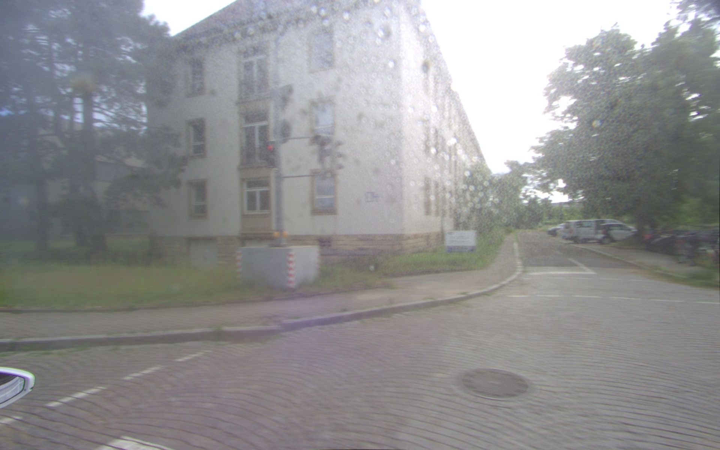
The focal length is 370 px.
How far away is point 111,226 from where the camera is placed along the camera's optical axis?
52.0 feet

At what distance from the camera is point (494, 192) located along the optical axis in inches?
1341

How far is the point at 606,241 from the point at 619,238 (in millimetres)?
828

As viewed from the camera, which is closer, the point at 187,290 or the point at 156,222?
the point at 187,290

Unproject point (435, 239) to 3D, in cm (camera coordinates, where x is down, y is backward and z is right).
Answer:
(44, -2384, 484)

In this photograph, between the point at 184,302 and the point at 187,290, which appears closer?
the point at 184,302

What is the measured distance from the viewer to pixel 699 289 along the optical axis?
28.9 ft

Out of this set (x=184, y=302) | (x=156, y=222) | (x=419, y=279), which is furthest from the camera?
(x=156, y=222)

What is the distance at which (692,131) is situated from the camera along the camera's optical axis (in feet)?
58.3

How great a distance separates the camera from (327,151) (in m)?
8.22

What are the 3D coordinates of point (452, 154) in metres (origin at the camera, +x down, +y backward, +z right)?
(-6.25, -30.92, 7.73)

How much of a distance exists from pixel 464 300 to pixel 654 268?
9.04m

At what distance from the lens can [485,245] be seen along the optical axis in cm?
2189

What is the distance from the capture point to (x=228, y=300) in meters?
7.45

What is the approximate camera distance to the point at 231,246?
21048 mm

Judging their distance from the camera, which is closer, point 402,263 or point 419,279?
point 419,279

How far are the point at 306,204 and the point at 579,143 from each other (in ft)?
56.4

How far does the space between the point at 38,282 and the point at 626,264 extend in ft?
61.1

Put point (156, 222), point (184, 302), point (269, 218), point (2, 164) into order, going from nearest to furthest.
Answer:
1. point (184, 302)
2. point (2, 164)
3. point (269, 218)
4. point (156, 222)

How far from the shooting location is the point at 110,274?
8876 millimetres

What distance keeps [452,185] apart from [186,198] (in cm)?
2035

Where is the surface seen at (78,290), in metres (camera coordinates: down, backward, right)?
(1.21, -7.82, -5.99)

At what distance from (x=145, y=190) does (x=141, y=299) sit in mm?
10367
